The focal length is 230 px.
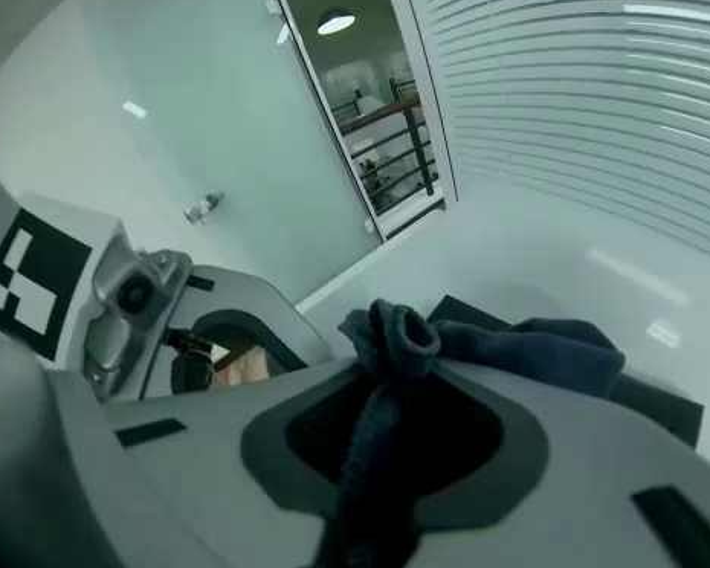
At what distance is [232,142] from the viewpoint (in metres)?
0.969

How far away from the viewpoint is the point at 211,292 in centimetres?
11.9

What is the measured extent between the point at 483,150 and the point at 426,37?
25.5 centimetres

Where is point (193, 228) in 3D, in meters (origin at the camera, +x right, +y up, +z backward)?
(-0.870, 0.262, -1.119)

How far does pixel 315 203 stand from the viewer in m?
1.295

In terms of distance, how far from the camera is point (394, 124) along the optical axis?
169.9cm

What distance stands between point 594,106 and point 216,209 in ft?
4.702

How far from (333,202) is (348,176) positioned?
0.180 metres

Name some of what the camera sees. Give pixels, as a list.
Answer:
- dark cloth (409, 336)

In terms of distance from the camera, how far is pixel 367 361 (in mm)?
94

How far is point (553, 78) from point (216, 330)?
0.447 m

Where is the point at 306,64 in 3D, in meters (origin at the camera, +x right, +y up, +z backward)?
(-0.301, 1.062, -0.850)

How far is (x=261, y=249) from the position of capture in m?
1.325

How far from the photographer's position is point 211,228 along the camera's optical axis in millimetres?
1155

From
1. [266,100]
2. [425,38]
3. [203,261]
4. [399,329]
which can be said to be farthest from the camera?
[203,261]

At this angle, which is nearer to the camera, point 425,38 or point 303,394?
point 303,394

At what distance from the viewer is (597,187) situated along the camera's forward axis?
0.200 meters

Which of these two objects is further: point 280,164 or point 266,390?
point 280,164
